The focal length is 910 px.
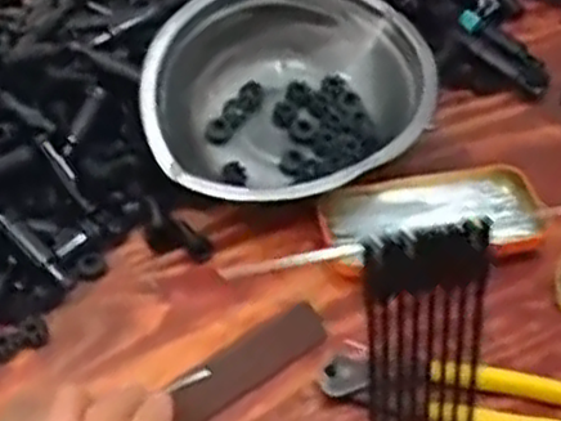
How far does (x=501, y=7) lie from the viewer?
81.2cm

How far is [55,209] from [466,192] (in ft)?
0.936

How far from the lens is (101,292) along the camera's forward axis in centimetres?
59.8

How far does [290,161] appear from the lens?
673mm

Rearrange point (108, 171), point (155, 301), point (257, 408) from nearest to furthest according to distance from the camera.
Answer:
point (257, 408) < point (155, 301) < point (108, 171)

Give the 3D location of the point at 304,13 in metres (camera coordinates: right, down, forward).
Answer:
(0.018, -0.153, 0.705)

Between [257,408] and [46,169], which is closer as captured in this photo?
[257,408]

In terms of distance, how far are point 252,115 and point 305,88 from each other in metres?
0.047

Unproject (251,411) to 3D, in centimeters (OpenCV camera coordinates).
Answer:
(-1.7, 11.4, 52.0)

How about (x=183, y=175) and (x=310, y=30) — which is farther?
(x=310, y=30)

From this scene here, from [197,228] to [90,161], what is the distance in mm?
99

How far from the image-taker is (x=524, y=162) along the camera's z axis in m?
0.677

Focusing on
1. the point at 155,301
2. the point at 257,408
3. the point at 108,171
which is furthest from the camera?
the point at 108,171

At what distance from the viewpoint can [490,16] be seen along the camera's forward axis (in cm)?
80.5

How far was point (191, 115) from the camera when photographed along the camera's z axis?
68.3cm

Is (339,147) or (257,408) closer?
(257,408)

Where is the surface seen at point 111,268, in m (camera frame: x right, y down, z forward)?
(-0.114, 0.039, 0.609)

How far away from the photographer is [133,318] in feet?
1.909

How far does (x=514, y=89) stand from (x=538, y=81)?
0.027m

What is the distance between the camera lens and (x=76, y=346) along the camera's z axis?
56.8 centimetres

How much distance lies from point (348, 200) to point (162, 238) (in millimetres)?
129

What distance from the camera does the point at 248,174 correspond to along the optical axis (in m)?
0.669

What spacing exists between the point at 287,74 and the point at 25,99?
0.206m
